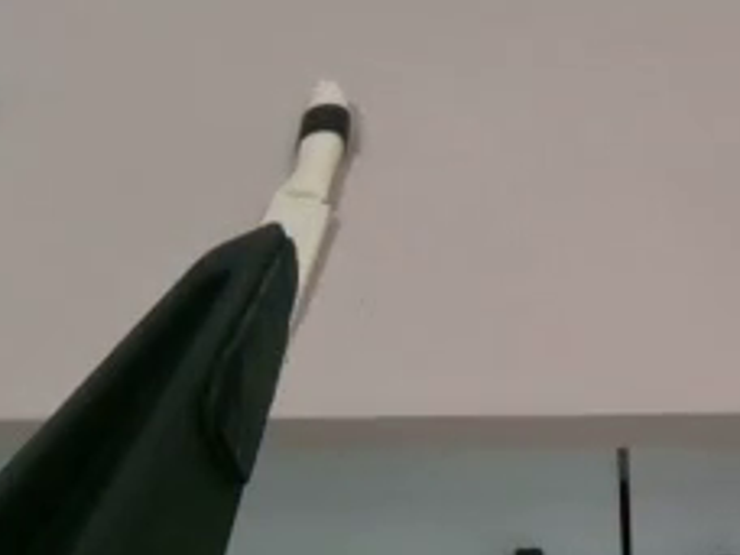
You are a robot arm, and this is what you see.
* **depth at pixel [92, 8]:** 60.5 centimetres.
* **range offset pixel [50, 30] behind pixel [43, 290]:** 16.3 centimetres.
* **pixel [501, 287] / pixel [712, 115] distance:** 13.8 centimetres.
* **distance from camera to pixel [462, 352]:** 36.9 centimetres.
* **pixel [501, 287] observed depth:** 38.8 centimetres.
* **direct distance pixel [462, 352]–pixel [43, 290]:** 16.0 centimetres.
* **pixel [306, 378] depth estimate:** 37.8 centimetres.
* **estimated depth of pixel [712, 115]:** 44.7 centimetres.
